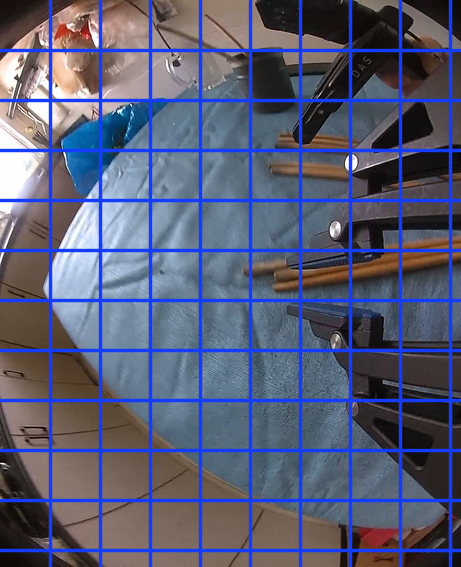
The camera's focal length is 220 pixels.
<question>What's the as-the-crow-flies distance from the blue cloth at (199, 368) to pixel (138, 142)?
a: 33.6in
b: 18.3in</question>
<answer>b</answer>
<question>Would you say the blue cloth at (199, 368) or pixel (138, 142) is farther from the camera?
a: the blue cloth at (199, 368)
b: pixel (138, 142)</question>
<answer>b</answer>
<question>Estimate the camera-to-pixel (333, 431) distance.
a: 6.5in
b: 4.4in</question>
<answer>b</answer>
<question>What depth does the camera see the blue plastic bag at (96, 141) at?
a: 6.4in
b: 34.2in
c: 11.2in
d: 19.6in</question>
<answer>d</answer>
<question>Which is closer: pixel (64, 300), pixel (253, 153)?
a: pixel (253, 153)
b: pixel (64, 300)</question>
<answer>a</answer>
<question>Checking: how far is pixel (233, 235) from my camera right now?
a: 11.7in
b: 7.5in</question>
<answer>b</answer>
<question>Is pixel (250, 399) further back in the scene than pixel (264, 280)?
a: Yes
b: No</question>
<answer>b</answer>
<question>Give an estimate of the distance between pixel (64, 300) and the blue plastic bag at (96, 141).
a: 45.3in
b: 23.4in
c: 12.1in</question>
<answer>b</answer>
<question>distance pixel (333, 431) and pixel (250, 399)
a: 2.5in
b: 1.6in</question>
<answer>a</answer>
